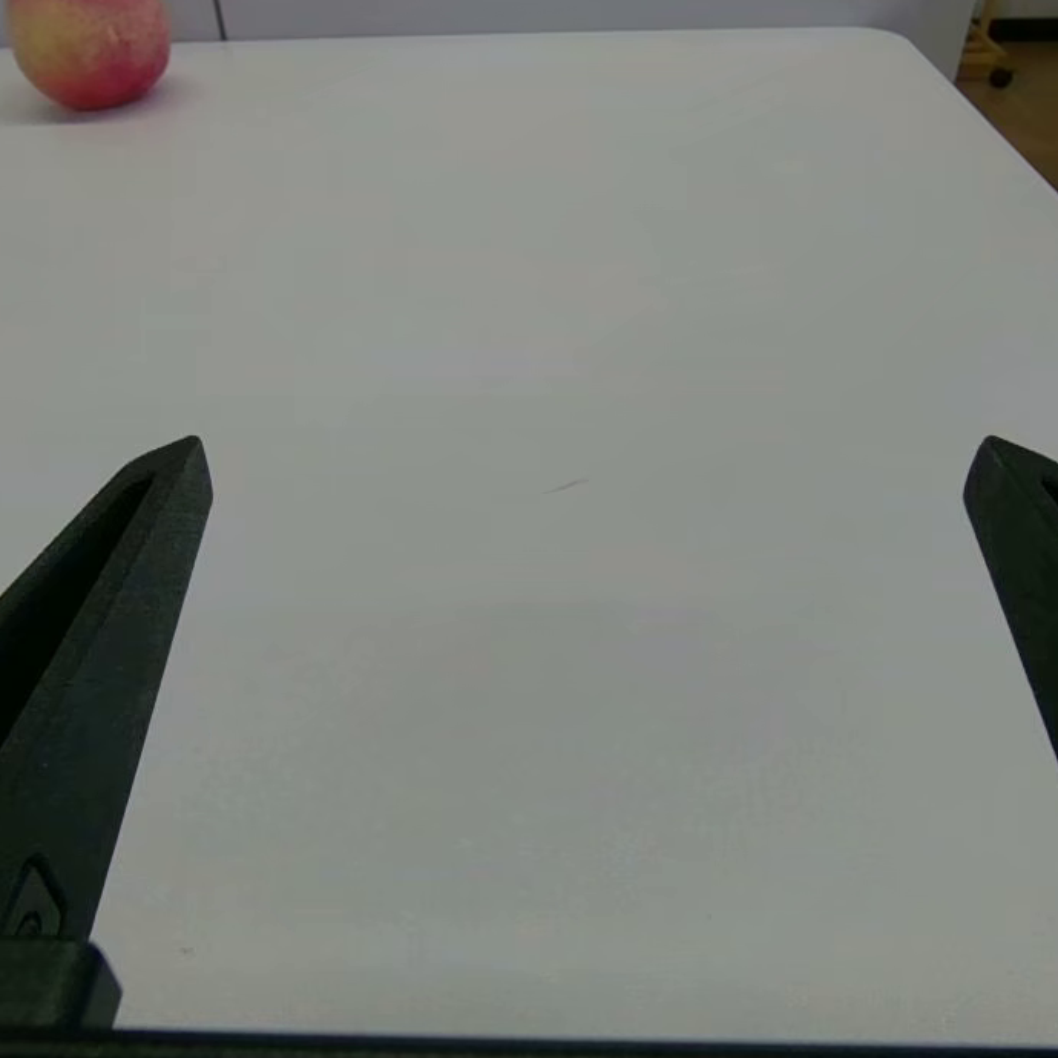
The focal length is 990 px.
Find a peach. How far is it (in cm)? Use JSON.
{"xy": [88, 28], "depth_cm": 49.7}
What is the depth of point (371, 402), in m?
0.343
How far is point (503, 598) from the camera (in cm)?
27.6
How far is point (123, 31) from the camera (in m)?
0.506
